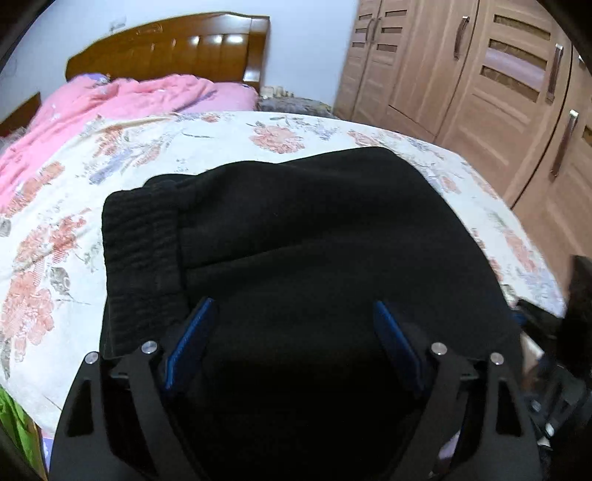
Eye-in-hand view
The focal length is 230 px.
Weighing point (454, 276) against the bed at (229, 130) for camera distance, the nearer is point (454, 276).
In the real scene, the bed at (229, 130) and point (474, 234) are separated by 0.439 m, point to point.
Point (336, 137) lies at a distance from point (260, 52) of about 1.381 m.
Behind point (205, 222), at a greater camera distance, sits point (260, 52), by 1.007 m.
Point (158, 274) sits 0.108 m from the camera.
